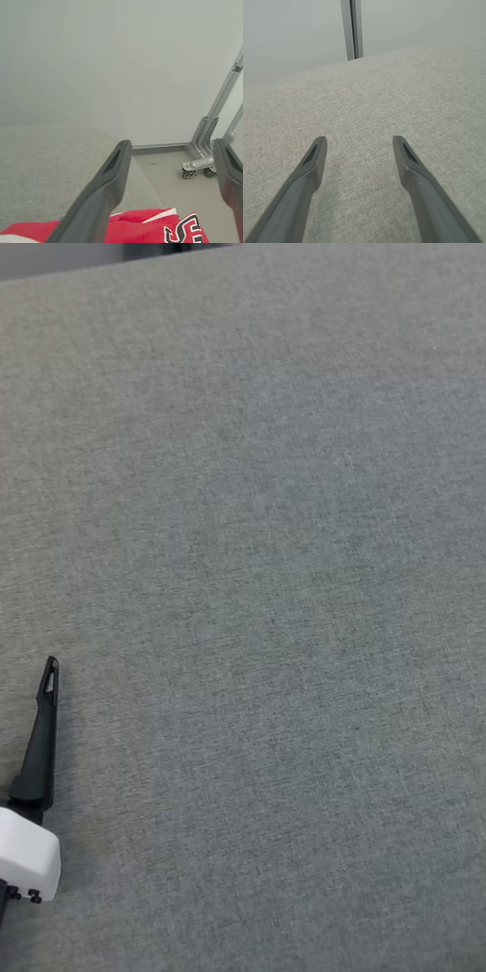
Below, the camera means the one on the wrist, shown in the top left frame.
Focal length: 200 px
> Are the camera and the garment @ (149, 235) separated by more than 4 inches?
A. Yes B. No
A
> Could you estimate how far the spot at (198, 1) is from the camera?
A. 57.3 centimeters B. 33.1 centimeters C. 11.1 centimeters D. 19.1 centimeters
A
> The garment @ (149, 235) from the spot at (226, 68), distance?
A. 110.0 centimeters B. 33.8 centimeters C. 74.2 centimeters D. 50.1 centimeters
C
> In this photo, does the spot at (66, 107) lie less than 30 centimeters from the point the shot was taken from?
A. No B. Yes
A
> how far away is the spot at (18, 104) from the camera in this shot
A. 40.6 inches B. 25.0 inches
B
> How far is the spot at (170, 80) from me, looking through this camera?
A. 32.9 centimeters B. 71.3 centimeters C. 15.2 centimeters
B
